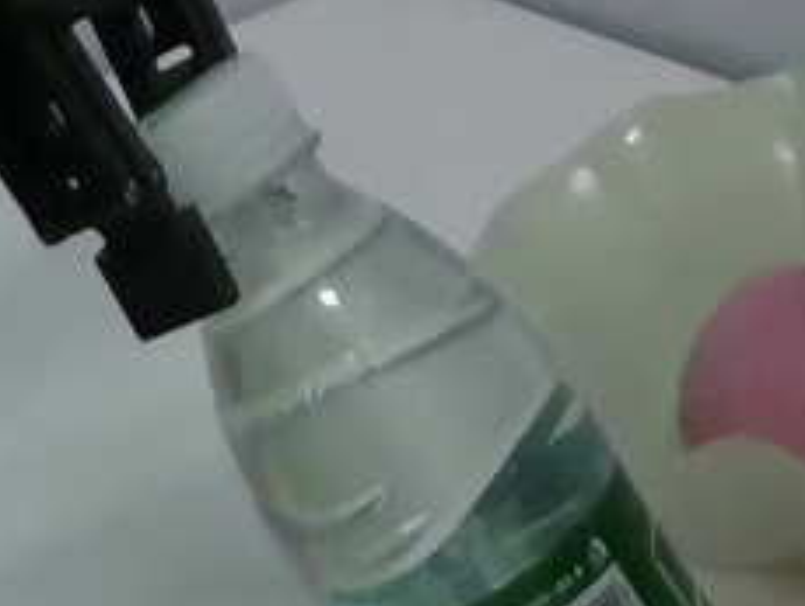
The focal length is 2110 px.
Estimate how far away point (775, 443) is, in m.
0.481
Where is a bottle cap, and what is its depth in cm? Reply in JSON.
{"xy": [229, 134], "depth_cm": 36.5}
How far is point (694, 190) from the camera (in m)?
0.582
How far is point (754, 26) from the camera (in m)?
0.717
